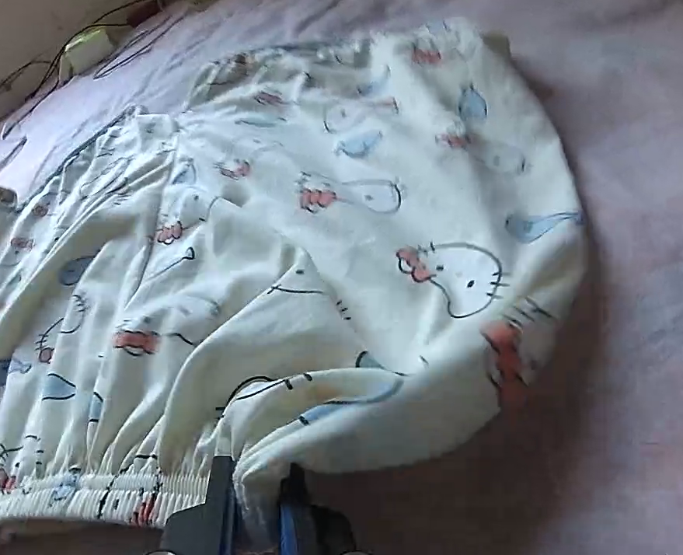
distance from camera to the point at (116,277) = 23.4 centimetres.
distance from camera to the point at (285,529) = 8.3 centimetres.
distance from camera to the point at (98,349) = 19.3 centimetres.
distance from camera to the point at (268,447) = 10.2 centimetres.
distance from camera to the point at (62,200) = 35.1 centimetres.
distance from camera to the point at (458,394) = 11.2 centimetres.
